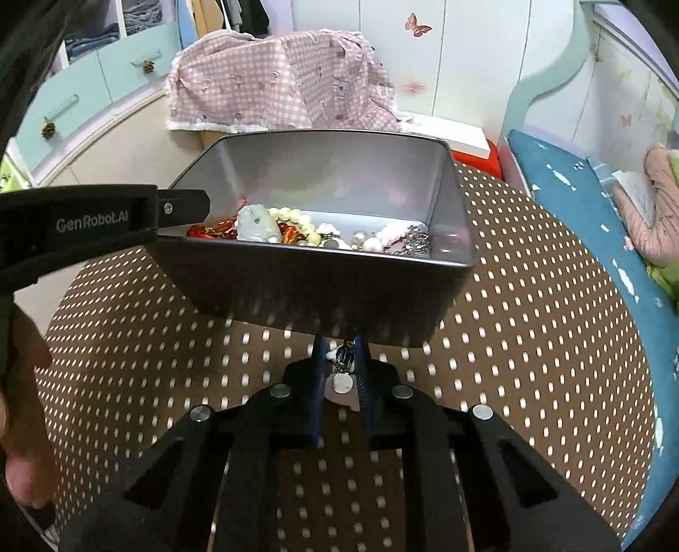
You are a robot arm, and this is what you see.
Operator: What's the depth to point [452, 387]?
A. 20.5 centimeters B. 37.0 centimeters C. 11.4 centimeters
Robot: C.
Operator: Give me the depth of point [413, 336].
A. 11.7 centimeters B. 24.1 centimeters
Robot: A.
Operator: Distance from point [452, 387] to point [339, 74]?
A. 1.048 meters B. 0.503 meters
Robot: A.
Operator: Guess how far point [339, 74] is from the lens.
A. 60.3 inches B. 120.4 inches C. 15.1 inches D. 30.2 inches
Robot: D.
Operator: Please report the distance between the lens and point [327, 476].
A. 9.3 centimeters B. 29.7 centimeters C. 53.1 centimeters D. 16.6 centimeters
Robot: A.
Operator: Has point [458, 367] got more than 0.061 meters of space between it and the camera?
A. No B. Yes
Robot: B.
